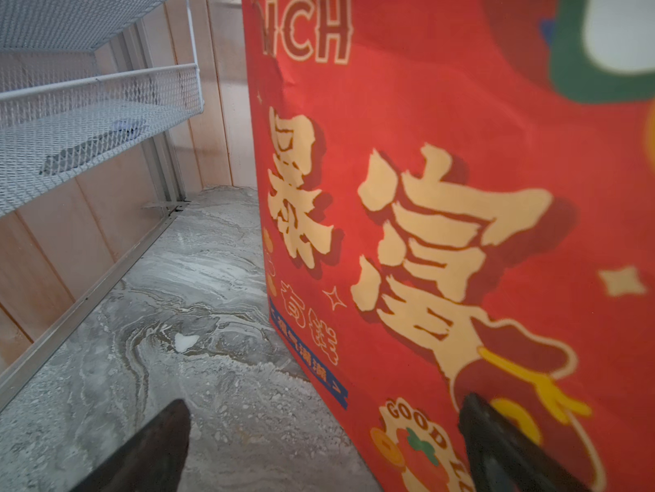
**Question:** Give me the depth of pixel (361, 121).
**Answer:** I'd estimate 96 mm.

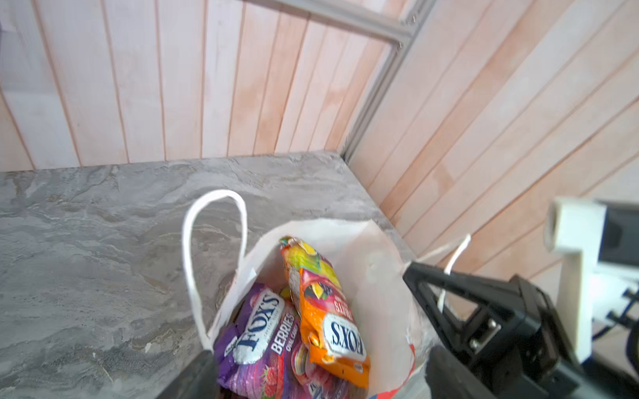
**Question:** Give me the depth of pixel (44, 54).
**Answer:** I'd estimate 404 mm.

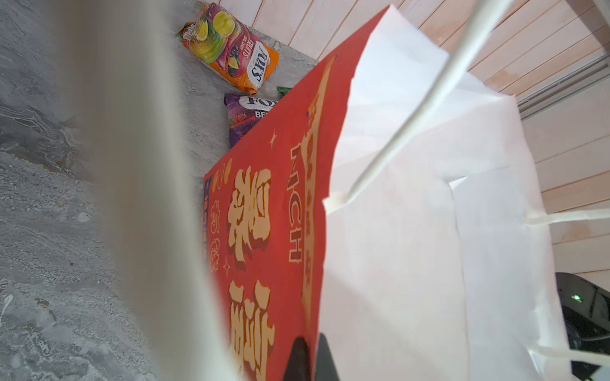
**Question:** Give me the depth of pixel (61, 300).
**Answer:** I'd estimate 270 mm.

